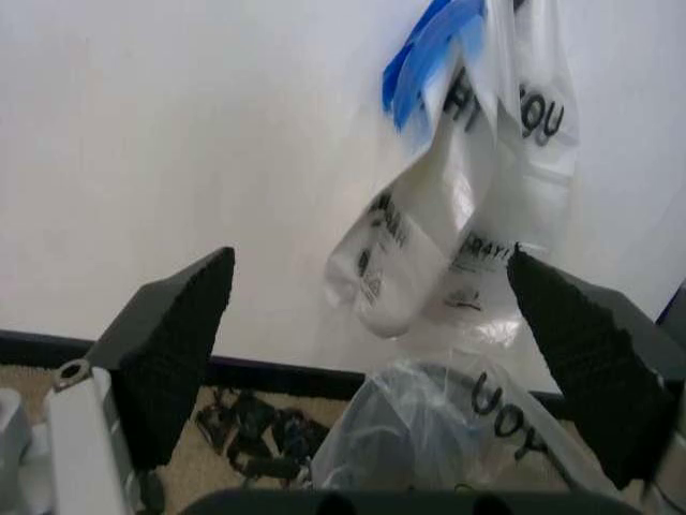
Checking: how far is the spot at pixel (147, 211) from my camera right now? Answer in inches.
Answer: 18in.
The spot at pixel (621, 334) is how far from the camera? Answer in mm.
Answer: 83mm.
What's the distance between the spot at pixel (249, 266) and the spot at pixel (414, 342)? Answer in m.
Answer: 0.29m.
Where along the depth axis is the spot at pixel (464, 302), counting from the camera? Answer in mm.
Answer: 507mm.
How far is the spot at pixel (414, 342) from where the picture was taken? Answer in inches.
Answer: 23in.
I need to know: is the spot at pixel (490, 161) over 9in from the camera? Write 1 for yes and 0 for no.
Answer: 1
